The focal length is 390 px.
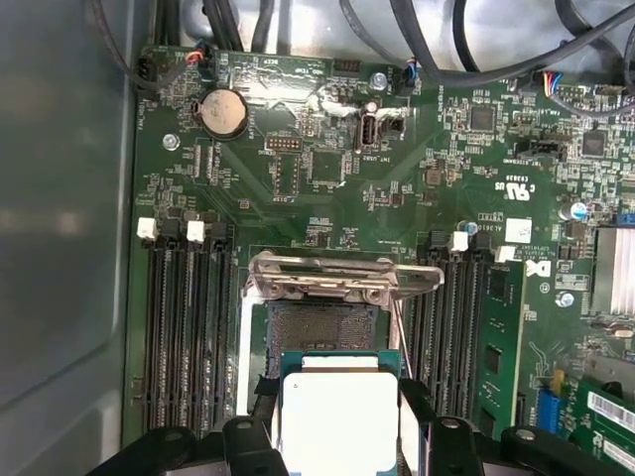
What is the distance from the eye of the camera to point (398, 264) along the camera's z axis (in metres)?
0.190

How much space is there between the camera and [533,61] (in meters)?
0.181

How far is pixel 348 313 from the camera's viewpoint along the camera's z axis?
186 mm

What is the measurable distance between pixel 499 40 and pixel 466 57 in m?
0.029

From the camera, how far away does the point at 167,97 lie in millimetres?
181

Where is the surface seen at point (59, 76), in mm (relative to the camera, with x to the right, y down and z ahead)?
(-82, -54, 125)

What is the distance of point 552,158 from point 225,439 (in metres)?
0.193

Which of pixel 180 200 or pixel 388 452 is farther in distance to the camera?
pixel 180 200

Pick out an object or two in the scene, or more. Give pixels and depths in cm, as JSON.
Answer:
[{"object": "open socket", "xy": [323, 333], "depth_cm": 18.6}, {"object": "cpu", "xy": [341, 427], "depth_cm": 14.4}]

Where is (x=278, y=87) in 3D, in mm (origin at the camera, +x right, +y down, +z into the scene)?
(-18, -73, 184)

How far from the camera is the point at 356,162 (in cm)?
18.8

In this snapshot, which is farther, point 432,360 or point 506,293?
point 432,360

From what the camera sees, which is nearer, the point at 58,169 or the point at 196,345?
the point at 58,169

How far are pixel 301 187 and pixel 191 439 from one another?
0.383 feet

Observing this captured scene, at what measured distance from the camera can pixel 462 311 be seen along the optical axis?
0.190m

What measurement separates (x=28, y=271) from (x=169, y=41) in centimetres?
13.5

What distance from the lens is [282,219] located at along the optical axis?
0.187 metres

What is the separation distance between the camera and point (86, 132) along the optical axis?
144 mm
